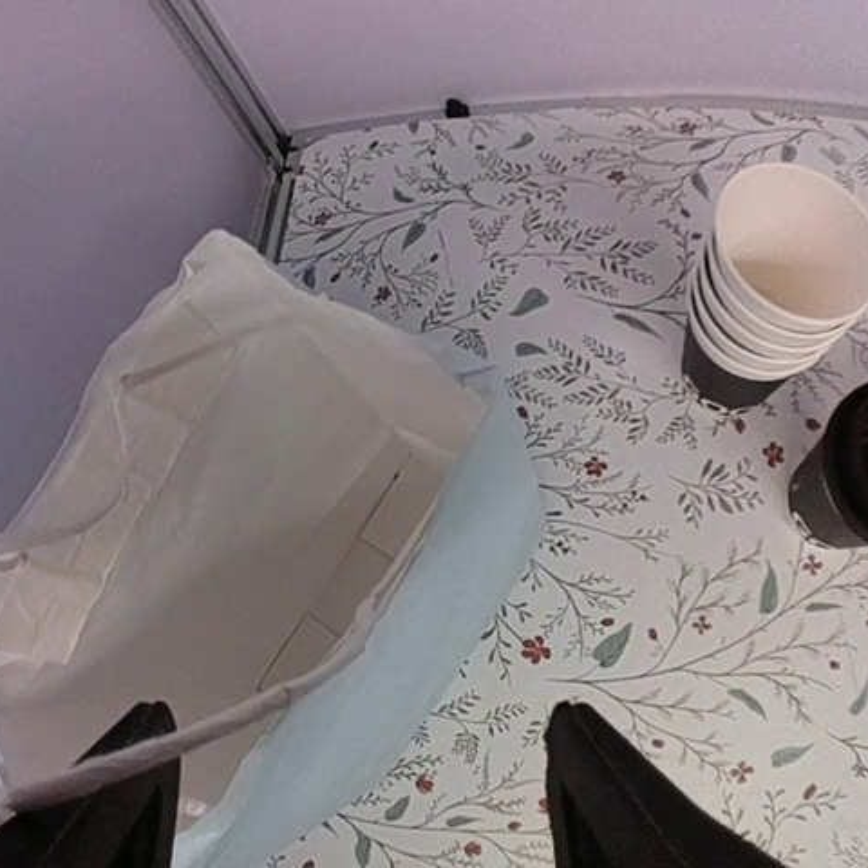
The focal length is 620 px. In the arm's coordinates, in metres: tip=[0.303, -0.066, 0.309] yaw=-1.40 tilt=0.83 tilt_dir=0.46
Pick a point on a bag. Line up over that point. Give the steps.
Bag: pixel (250, 507)
Spot straight below the gripper: (505, 660)
Gap right in the image ≈ -0.119 m
Gap up in the image ≈ 0.085 m
Image right, in the arm's axes = (cos(yaw), sin(yaw)) = (cos(-1.40), sin(-1.40)) = (0.170, -0.985)
Image up, in the arm's axes = (-sin(yaw), cos(yaw)) = (0.985, 0.170)
Move = gap right · image right + gap up · image up = -0.119 · (0.170, -0.985) + 0.085 · (0.985, 0.170) = (0.063, 0.132) m
Target = tip + move = (0.303, -0.066) + (0.063, 0.132) = (0.366, 0.066) m
Length of the move = √(0.063² + 0.132²) = 0.146 m
Lined up to begin with (within 0.02 m)? 0.146 ≥ 0.02, so no
